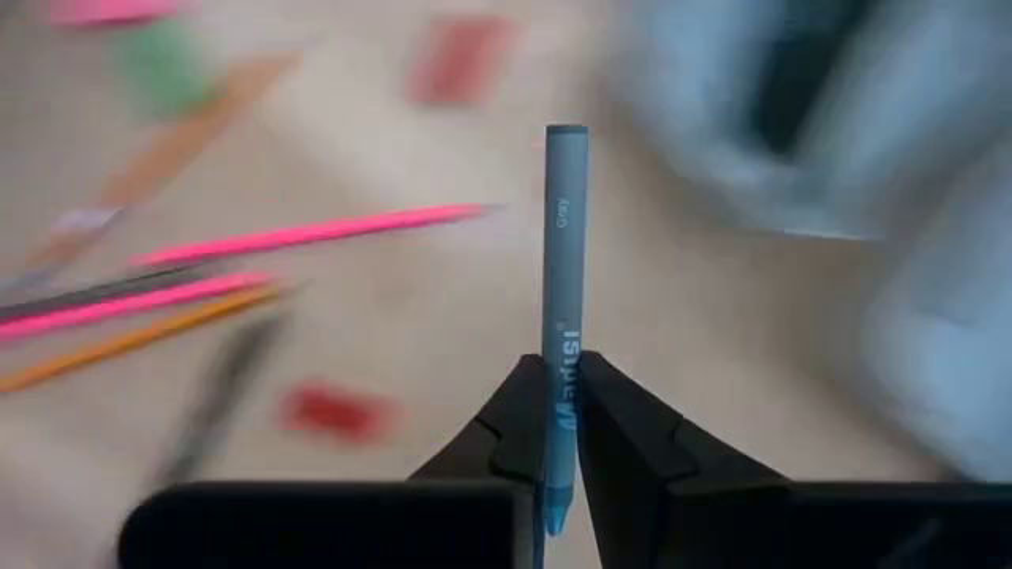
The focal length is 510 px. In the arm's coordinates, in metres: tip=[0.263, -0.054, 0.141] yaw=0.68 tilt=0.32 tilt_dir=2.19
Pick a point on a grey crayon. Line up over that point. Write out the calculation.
Grey crayon: at (563, 237)
Where the gripper would land: (522, 312)
Gap right in the picture ≈ 0.000 m
Gap up in the picture ≈ 0.028 m
Picture right, in the arm's axes = (cos(yaw), sin(yaw)) = (cos(0.68), sin(0.68)) = (0.778, 0.629)
Picture up, in the arm's axes = (-sin(yaw), cos(yaw)) = (-0.629, 0.778)
Move = gap right · picture right + gap up · picture up = 0.000 · (0.778, 0.629) + 0.028 · (-0.629, 0.778) = (-0.018, 0.022) m
New position = tip + move = (0.263, -0.054) + (-0.018, 0.022) = (0.245, -0.032) m
Distance to move = √((-0.018)² + 0.022²) = 0.028 m
Lined up to begin with (within 0.02 m)? 0.028 ≥ 0.02, so no
